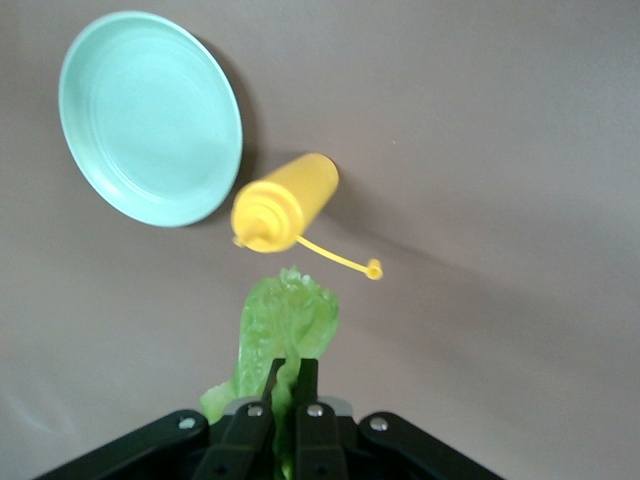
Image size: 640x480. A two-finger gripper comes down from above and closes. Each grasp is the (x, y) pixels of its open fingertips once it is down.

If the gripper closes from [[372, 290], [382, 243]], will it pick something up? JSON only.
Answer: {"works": true}

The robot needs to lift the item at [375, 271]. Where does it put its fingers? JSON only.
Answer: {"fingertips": [[343, 270], [352, 245]]}

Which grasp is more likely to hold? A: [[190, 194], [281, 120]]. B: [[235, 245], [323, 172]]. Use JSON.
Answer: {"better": "B", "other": "misses"}

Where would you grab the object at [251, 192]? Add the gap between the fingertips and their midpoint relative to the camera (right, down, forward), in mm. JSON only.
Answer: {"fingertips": [[245, 169], [311, 250]], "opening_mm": 71, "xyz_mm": [-30, -22, 266]}

